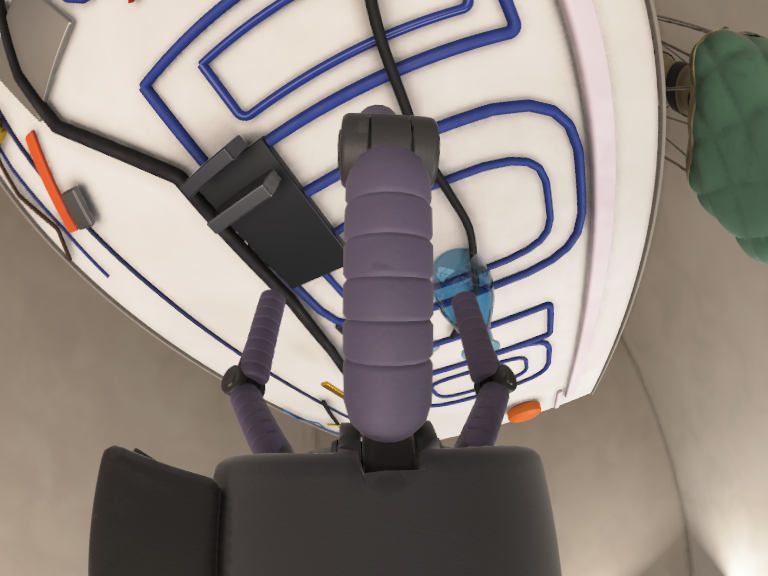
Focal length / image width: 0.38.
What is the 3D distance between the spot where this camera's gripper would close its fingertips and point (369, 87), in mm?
232

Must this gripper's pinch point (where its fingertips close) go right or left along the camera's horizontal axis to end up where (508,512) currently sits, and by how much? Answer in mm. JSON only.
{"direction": "right", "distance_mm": 24}

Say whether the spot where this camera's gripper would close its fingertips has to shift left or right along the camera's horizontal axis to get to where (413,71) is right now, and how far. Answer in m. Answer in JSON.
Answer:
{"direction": "right", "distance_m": 0.037}

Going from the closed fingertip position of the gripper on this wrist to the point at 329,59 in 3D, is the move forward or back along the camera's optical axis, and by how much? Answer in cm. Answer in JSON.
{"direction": "forward", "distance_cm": 10.3}

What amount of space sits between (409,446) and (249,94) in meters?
0.357

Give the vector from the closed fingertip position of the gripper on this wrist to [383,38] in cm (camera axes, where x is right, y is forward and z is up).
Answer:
(0.5, 8.1, 22.4)

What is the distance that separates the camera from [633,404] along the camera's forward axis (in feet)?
5.421

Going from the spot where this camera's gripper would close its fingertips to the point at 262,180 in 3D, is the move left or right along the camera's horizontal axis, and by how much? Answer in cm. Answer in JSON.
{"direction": "left", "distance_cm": 12.7}

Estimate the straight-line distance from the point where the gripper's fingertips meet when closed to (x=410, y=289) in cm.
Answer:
9.3

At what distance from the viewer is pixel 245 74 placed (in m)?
0.237

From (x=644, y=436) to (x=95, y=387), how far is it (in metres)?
3.825

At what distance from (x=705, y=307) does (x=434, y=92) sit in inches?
67.69

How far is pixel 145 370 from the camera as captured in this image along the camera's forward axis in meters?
1.477

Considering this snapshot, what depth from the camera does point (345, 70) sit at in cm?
24.9

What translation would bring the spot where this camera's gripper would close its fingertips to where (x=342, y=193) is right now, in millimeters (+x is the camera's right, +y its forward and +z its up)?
(-47, 231, 105)

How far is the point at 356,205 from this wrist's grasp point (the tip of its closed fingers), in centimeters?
8.9

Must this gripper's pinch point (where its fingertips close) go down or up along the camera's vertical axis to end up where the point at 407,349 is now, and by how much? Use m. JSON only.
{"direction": "down", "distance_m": 0.024}

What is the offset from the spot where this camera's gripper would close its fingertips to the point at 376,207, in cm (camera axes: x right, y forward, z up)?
(0.5, -9.1, -0.5)

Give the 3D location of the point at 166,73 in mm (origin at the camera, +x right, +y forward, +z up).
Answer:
(-254, 211, 251)

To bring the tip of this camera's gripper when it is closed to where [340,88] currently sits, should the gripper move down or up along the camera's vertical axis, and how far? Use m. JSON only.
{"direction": "up", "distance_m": 0.199}
